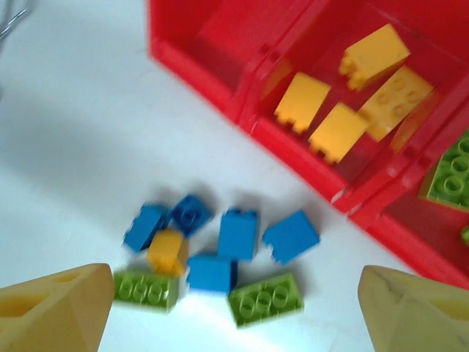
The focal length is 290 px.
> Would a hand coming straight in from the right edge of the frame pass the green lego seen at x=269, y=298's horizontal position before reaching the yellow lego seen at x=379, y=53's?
no
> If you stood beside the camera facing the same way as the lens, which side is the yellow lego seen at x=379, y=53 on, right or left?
right
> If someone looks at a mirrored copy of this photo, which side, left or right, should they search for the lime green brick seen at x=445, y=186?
left
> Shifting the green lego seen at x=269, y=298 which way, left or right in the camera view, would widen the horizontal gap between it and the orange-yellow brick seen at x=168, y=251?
right
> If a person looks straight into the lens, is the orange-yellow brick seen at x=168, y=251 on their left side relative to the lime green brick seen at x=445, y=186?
no
